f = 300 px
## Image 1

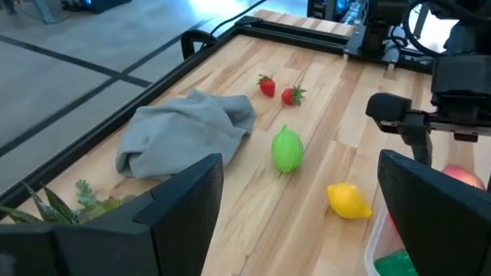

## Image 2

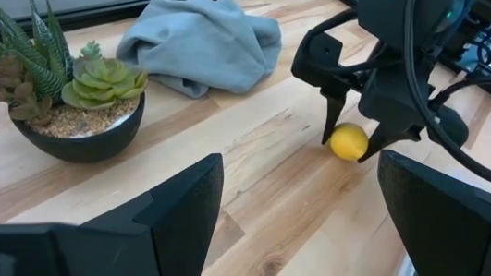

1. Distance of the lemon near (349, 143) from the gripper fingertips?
I'd put it at 24.3 cm.
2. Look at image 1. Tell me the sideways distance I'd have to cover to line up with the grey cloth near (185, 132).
14.3 cm left or so.
